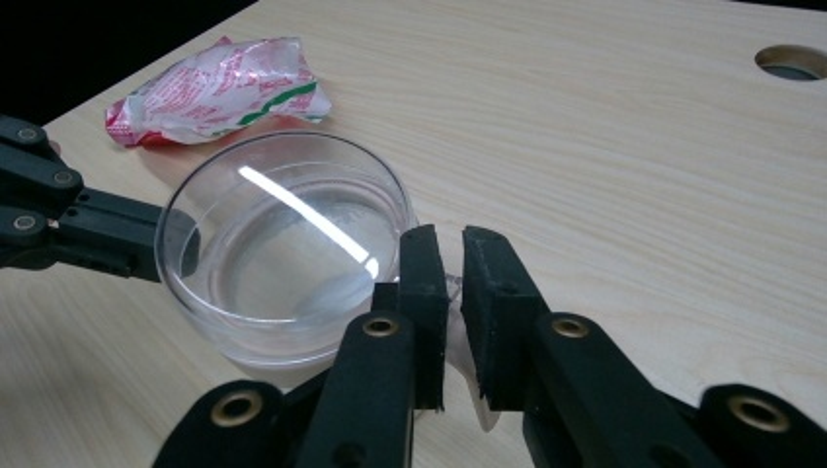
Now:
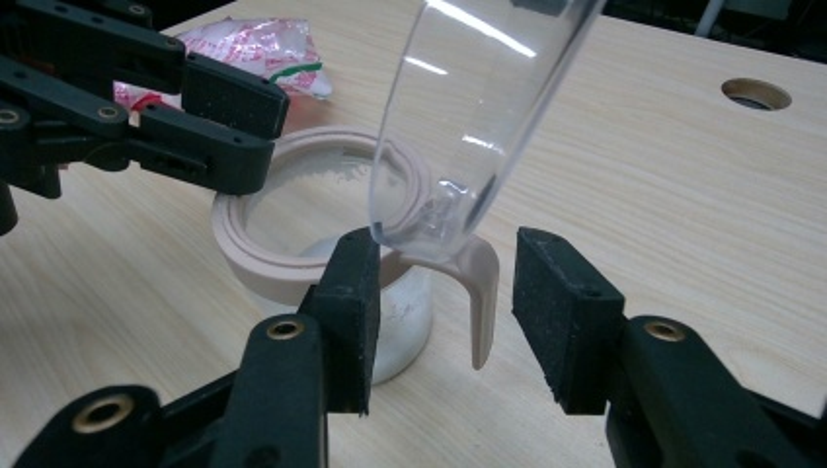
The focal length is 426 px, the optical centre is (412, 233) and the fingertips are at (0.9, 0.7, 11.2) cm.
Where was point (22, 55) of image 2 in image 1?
out of view
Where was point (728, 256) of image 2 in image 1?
[770, 261]
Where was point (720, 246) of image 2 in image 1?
[760, 250]
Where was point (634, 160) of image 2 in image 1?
[659, 156]
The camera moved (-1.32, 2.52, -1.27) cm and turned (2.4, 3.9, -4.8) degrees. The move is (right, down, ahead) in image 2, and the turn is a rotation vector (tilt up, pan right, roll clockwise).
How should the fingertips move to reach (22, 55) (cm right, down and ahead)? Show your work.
Same point in image 1: out of view, so can't triangulate
Depth ≈ 15.2 cm
Right of the camera = (x - centre x) × depth / focal length = (22 - 412) × 15.2 / 426 = -13.9 cm
Down from the camera = (y - centre y) × depth / focal length = (55 - 233) × 15.2 / 426 = -6.4 cm
From the fingertips = (right, down, depth) - fingertips = (-13.9, -6.4, 15.2) - (0.9, 0.7, 11.2) = (-14.8, -7.1, 4.0) cm
Would the fingertips close on that exact spot? no
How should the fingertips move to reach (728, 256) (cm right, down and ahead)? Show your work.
Same point in image 1: (770, 261)
Lens distortion: small
Without the rotation = (770, 261) rotated by (-2.4, -3.9, 4.8) degrees = (721, 304)
Shift in y = 304 - 256 = 48 px
Pixels from centre = 304 - 233 = 71 px
Depth = (focal length × move down - pixels from centre × move ahead) / shift = (426 × 2.52 - 71 × (-1.27)) / 48 = (1073.52 - (-90.17)) / 48 = 1163.69 / 48 = 24.2 cm
Right of the camera ≈ 18.2 cm
Down from the camera ≈ 1.3 cm
From the fingertips = (right, down, depth) - fingertips = (18.2, 1.3, 24.2) - (0.9, 0.7, 11.2) = (17.3, 0.6, 13.0) cm
Would the fingertips close on that exact spot? no
